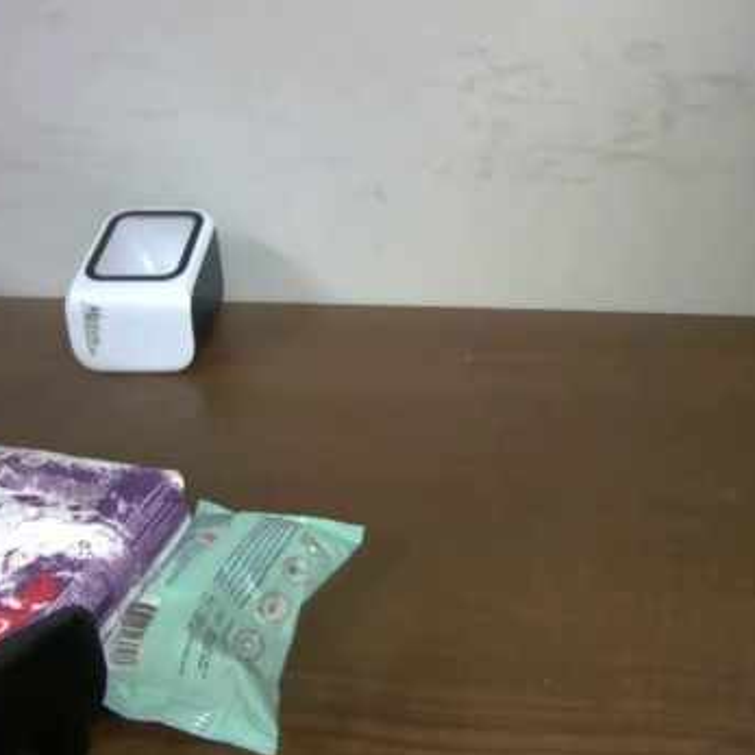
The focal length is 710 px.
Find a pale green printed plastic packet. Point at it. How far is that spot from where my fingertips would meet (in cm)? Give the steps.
Where the fingertips would meet: at (449, 648), depth ≈ 9.5 cm
Pale green printed plastic packet: at (203, 634), depth ≈ 25.9 cm
Ahead = object depth - fingertip depth = 25.9 - 9.5 = 16.4 cm
Right of the fingertips ≈ -9.1 cm
Down from the fingertips ≈ 5.6 cm
Straight-line distance = √(ahead² + right² + down²) = √(16.4² + (-9.1)² + 5.6²) = 19.6 cm
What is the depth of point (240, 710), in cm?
24.8
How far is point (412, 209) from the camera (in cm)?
58.6
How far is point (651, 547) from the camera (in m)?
0.365
